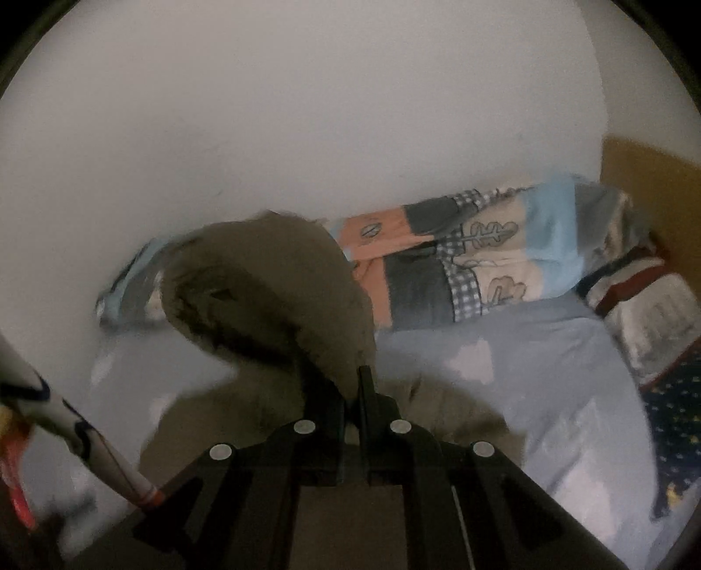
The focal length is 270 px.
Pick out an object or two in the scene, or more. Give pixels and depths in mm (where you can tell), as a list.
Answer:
- hood [272, 285]
- bed [547, 373]: 338 mm

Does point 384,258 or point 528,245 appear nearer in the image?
point 528,245

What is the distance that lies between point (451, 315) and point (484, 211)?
24.3cm

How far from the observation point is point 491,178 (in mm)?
764

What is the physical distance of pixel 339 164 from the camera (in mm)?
839

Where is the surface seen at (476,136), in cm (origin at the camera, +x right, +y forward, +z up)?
(42.8, 69.2, 54.1)

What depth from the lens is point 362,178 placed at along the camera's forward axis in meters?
0.858

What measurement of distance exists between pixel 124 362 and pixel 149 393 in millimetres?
213

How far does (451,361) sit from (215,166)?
1054 mm

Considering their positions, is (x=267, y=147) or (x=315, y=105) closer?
(x=315, y=105)

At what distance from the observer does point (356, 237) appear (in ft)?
1.966

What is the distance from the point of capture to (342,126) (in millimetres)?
758

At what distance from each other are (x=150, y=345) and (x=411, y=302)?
67.5 cm

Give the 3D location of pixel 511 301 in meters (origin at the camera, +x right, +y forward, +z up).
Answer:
(0.325, 0.458, -0.003)

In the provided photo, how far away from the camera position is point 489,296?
0.454 metres

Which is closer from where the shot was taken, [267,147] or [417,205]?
[417,205]

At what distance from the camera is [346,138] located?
0.781m

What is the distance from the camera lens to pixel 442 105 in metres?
0.655
